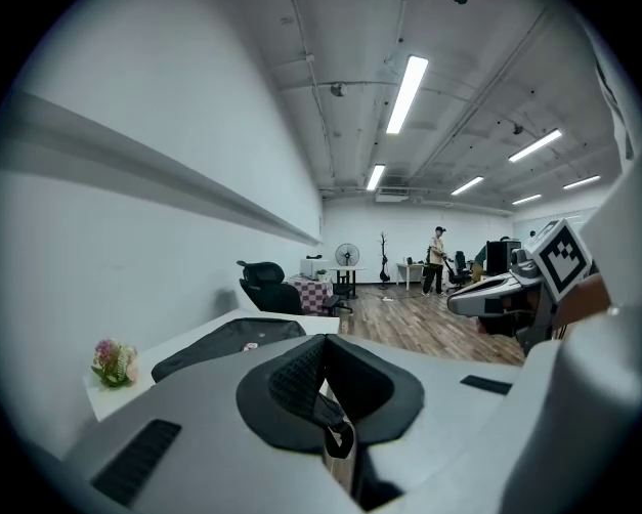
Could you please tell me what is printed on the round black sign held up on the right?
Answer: It's a white square marker, with a black-and-white pattern
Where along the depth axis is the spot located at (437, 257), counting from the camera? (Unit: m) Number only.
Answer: 3.27
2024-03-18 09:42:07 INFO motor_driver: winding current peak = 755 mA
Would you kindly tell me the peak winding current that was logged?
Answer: The logged peak winding current was 755 mA.
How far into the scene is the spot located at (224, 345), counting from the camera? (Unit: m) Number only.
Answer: 0.37
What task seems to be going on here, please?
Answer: No clear task is under way, as the gripper doesn't seem to be holding anything.
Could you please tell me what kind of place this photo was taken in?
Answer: A large indoor office or workshop
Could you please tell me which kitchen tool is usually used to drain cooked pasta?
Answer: A colander
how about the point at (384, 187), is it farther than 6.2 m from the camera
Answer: No
